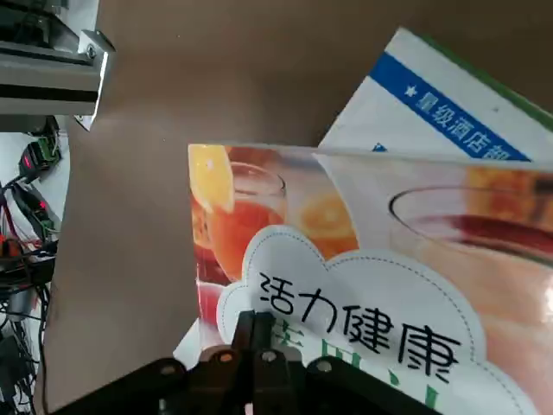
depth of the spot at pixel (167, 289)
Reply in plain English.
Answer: Its depth is about 29.1 cm.
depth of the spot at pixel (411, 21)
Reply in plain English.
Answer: Its depth is about 14.6 cm.
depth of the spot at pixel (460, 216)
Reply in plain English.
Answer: Its depth is about 10.1 cm.
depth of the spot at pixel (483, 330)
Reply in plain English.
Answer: Its depth is about 10.6 cm.
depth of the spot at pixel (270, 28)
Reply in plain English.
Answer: Its depth is about 18.5 cm.
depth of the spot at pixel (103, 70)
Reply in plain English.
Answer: Its depth is about 26.9 cm.
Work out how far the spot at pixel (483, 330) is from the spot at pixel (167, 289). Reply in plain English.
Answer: Somewhere around 24.8 cm.
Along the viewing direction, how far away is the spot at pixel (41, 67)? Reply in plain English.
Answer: The spot at pixel (41, 67) sits about 24.0 cm away.
